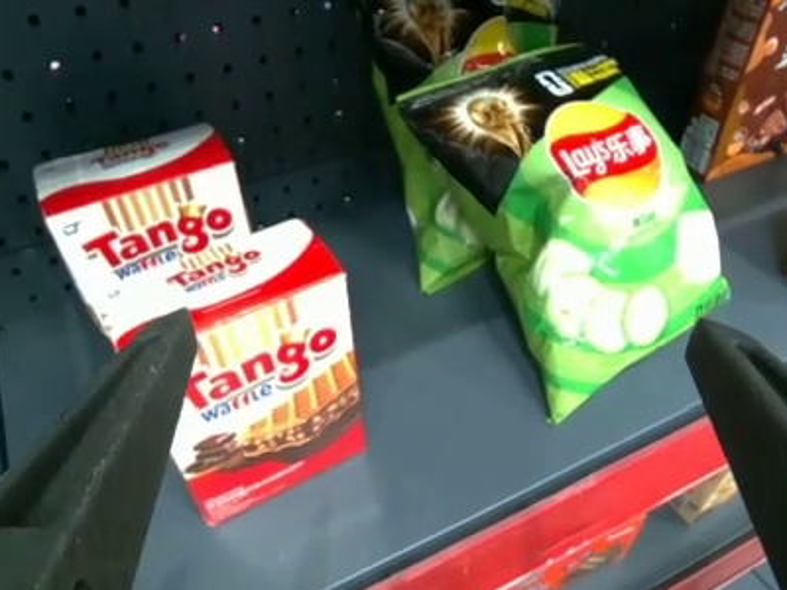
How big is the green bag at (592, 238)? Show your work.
Actual size ≈ 19.5 cm
Endpoints: (507, 64), (648, 352)
Size in pixels = √((648 - 507)² + (352 - 64)²) = 321 px
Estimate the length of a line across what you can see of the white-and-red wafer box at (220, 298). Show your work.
Actual size ≈ 19.3 cm
Endpoints: (143, 157), (316, 473)
Size in pixels = √((316 - 143)² + (473 - 157)²) = 360 px
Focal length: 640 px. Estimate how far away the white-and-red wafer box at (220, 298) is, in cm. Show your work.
Depth = focal length × actual size / size in pixels = 640 × 19.3 / 360 = 34.3 cm
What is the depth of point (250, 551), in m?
0.34
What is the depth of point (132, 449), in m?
0.09
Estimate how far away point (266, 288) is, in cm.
27.5
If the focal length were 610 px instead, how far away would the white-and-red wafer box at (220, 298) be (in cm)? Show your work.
Depth = focal length × actual size / size in pixels = 610 × 19.3 / 360 = 32.7 cm
